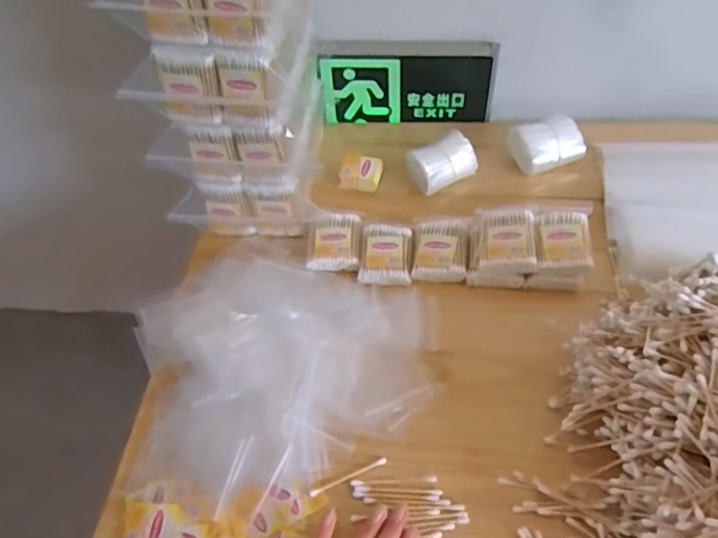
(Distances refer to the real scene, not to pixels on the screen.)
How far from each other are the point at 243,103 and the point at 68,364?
36.44 inches

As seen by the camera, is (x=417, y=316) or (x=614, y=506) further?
(x=417, y=316)

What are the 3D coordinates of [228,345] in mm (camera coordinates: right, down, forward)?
(-122, 72, 564)

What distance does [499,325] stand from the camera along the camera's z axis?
1.926 feet

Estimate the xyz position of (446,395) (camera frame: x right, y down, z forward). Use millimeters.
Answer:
(80, 115, 549)

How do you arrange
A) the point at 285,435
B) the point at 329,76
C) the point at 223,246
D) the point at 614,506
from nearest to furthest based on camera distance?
the point at 614,506 → the point at 285,435 → the point at 223,246 → the point at 329,76

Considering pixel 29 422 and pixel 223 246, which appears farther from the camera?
pixel 29 422

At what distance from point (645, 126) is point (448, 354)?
41.0cm

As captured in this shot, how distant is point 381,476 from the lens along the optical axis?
51.1 cm

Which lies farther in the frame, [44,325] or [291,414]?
[44,325]

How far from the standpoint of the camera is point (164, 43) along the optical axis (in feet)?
1.744

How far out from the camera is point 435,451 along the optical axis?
523 mm

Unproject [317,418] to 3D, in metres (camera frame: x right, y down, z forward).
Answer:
(-0.037, 0.133, 0.536)

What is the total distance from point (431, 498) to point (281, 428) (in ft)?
0.459

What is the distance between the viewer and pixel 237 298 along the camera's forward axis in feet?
1.925

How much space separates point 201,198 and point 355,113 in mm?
253

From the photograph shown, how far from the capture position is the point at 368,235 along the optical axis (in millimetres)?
657

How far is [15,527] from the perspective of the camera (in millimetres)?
1171

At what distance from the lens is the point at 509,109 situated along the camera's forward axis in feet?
2.538

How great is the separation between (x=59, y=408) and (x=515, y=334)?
1.039 m

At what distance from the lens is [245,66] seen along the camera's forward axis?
542 mm

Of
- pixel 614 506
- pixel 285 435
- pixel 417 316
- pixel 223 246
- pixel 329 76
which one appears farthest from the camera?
pixel 329 76

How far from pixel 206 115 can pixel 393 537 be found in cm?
41.0
